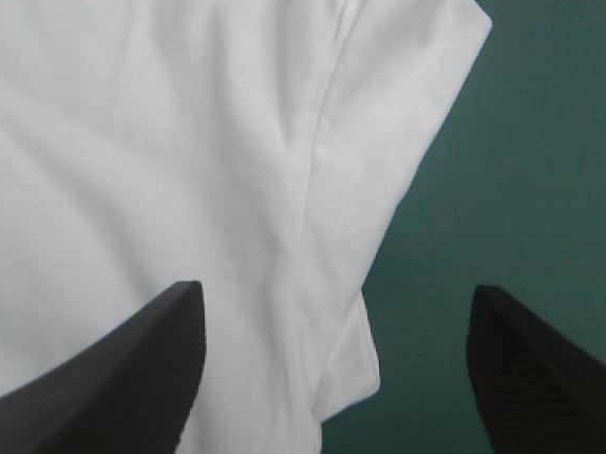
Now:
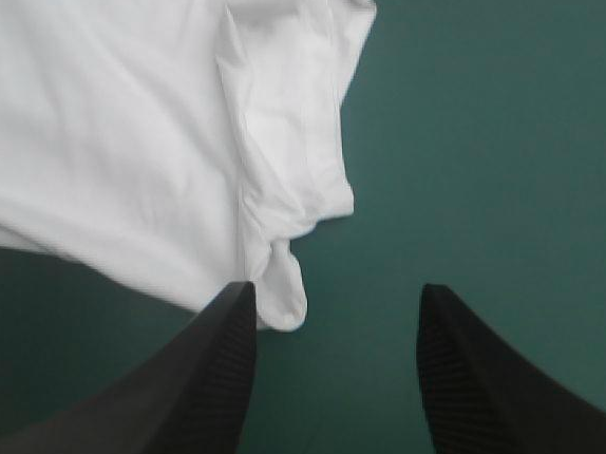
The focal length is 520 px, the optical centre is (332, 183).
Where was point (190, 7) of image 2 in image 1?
[124, 47]
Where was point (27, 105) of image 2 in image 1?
out of view
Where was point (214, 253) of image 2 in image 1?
hidden
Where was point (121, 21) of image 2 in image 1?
[19, 75]
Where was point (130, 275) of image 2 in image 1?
out of view
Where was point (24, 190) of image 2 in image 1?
out of view
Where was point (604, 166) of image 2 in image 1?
out of view
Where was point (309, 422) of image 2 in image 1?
out of view
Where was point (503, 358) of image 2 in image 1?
on the gripper
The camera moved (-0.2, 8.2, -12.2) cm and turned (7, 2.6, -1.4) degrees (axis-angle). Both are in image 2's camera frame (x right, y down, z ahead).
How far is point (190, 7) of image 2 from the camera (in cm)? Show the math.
Same point in image 1: (124, 47)
Lens distortion: small
With the camera's turn undone = (124, 47) rotated by (-7, -2.6, 1.4) degrees = (104, 106)
Parallax in y = 106 - 7 = 99 px
Pixels from centre = 106 - 183 = -77 px
Depth = (focal length · move down - pixels from centre · move ahead) / parallax = (520 · 8.2 - (-77) · (-12.2)) / 99 = (4264 - 939.4) / 99 = 3324.6 / 99 = 33.6 cm
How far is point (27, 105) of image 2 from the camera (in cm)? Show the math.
Same point in image 1: out of view, so can't triangulate
Depth ≈ 32.5 cm
